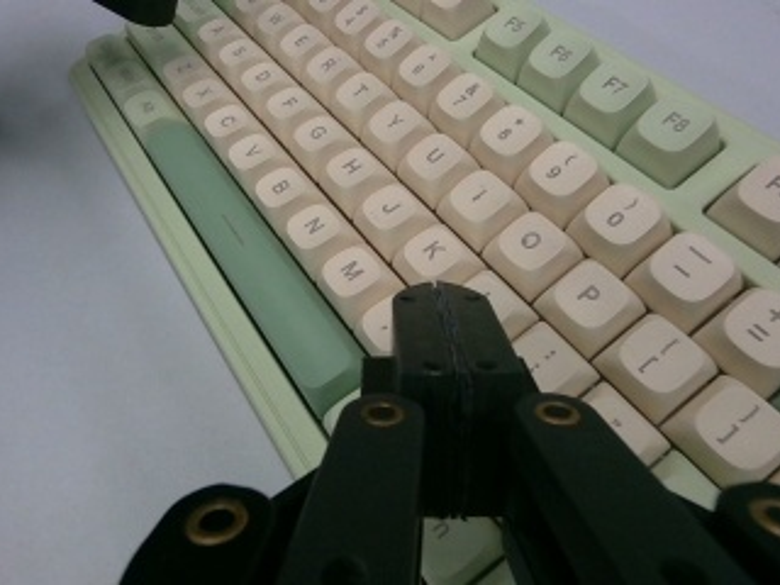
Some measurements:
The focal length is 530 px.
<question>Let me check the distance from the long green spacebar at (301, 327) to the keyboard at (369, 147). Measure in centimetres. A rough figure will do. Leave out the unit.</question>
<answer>6</answer>
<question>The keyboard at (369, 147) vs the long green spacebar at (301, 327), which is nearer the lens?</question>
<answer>long green spacebar</answer>
